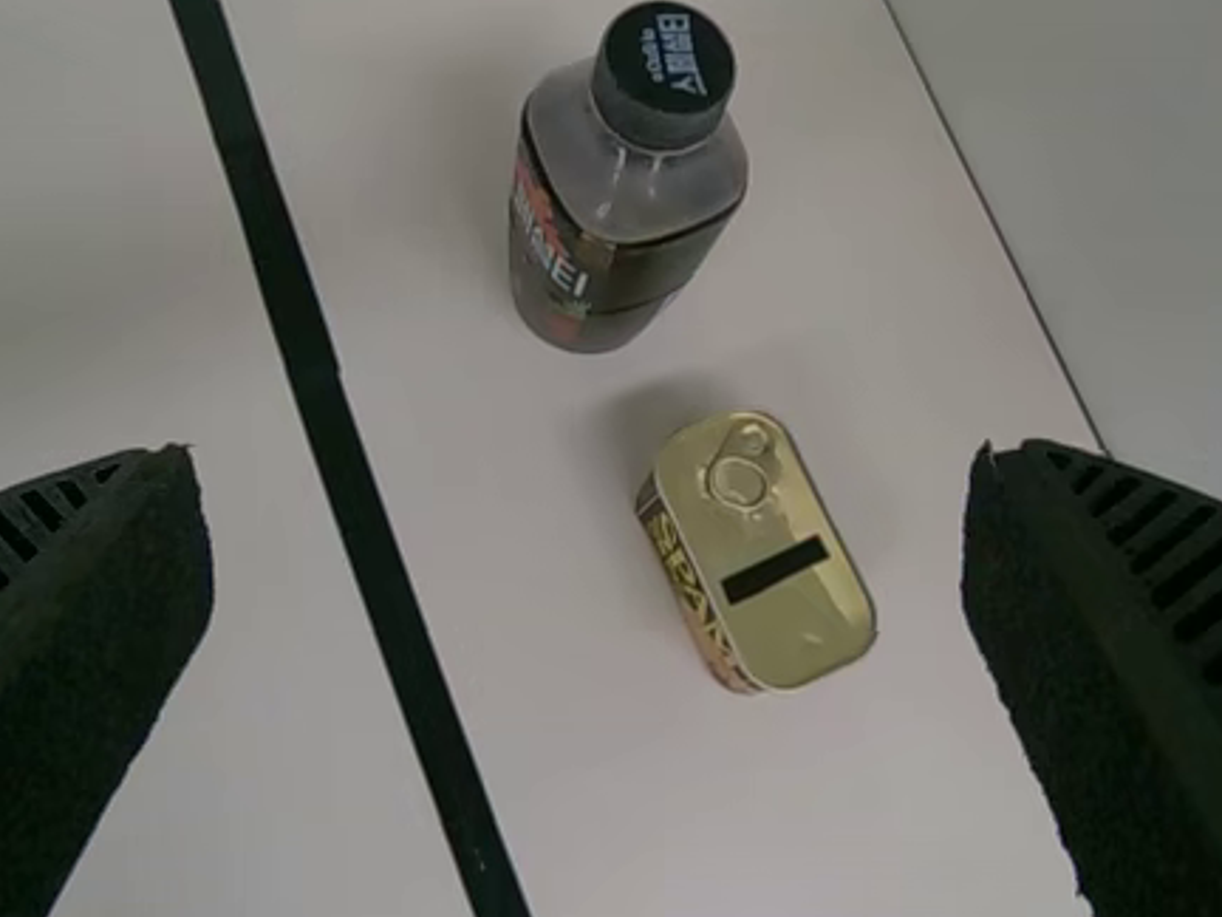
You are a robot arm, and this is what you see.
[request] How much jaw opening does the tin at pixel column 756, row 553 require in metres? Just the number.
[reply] 0.064
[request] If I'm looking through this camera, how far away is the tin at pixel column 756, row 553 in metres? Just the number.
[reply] 0.399
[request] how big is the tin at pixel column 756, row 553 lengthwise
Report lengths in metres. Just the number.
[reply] 0.099
